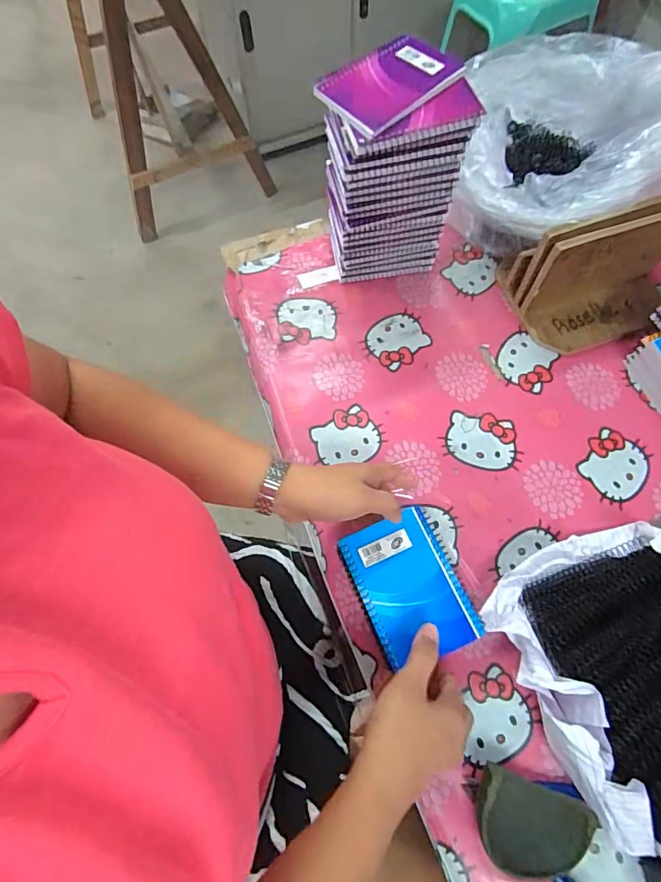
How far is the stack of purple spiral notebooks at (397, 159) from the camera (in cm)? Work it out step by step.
Opposite edges: (402, 36), (400, 275)
True size ≈ 28.8 cm
Apparent size = √((402 − 400)² + (275 − 36)²) = 239 px
Focal length ≈ 460 px
Distance from the camera = focal length × true size ÷ apparent size = 460 × 28.8 ÷ 239 = 55.4 cm
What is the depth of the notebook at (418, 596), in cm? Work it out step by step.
Opposite edges: (376, 522), (441, 656)
True size ≈ 14.0 cm
Apparent size = √((441 − 376)² + (656 − 522)²) = 149 px
Distance from the camera = focal length × true size ÷ apparent size = 460 × 14.0 ÷ 149 = 43.2 cm
